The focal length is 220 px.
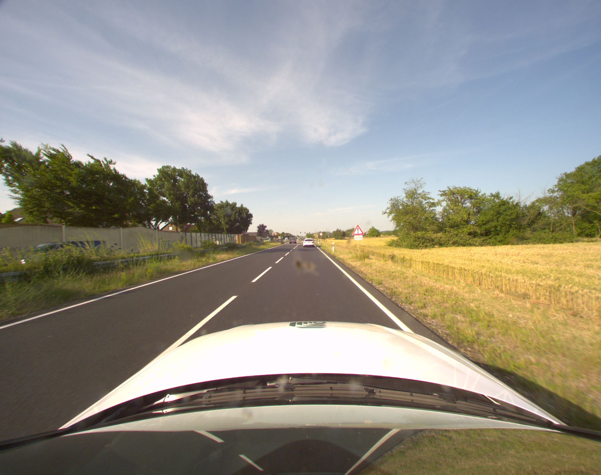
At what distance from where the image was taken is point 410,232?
88.9 feet

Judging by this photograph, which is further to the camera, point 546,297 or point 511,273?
point 511,273

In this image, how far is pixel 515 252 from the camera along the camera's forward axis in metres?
16.7

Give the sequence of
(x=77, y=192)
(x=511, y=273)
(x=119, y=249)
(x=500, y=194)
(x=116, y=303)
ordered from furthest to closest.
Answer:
(x=500, y=194) → (x=77, y=192) → (x=119, y=249) → (x=511, y=273) → (x=116, y=303)

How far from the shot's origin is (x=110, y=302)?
5.64 metres

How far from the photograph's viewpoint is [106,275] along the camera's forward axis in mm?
8248

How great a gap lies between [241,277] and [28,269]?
6293 mm

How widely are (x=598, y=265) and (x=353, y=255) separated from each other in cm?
1224

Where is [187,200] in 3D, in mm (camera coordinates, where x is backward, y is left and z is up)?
(-44130, 23002, 6832)

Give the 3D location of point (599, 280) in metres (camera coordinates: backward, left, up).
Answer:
(-6.92, -9.05, -1.34)

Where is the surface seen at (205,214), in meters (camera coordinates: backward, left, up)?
(-48.44, 21.39, 4.61)

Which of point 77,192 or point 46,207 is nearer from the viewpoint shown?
point 46,207

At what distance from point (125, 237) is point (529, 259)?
35.8m

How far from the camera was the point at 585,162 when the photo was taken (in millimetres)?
42989

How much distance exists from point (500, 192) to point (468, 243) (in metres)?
7.88

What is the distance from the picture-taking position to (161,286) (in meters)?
7.51

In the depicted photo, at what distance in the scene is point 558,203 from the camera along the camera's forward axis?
94.7 ft

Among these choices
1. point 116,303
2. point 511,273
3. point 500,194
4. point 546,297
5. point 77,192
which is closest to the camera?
point 116,303

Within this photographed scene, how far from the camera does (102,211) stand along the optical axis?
84.3 feet

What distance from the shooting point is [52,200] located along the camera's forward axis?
76.6ft

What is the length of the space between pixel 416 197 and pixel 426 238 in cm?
481

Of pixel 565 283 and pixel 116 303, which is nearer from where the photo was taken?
pixel 116 303

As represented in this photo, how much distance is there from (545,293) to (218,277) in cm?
1100
